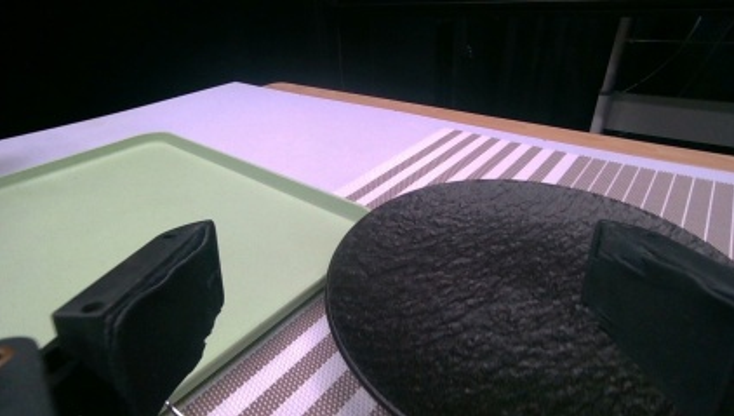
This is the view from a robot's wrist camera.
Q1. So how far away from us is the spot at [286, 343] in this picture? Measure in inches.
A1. Estimated at 7.8 inches.

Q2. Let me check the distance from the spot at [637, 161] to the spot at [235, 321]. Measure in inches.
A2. ~14.7 inches

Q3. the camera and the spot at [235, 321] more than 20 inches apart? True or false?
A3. False.

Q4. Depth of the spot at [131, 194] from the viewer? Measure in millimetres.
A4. Maybe 351 millimetres.

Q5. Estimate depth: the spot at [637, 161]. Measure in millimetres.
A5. Roughly 353 millimetres.

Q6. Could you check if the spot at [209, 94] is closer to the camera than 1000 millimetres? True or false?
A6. True.

